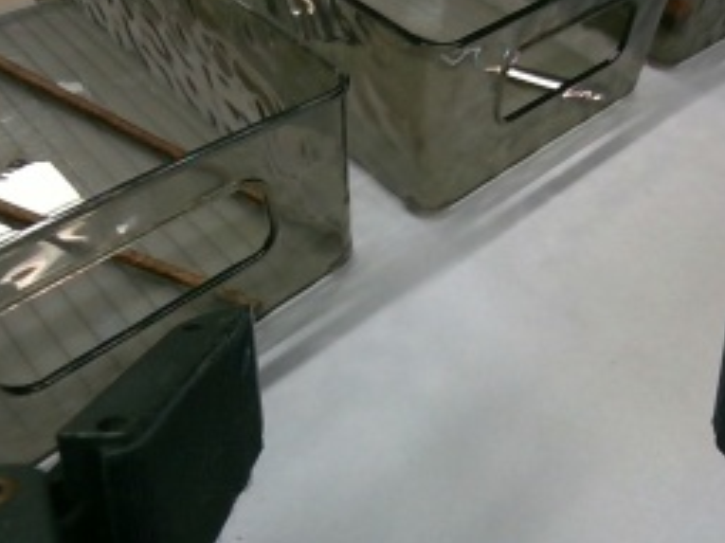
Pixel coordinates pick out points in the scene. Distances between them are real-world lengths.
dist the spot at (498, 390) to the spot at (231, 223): 12.1 cm
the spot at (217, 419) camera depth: 8.2 cm
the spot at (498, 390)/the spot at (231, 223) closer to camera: the spot at (498, 390)
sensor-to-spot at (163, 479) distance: 6.9 cm
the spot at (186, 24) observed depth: 25.1 cm
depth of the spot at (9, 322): 21.9 cm
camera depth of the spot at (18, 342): 21.4 cm
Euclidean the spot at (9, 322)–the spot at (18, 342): 1.0 cm
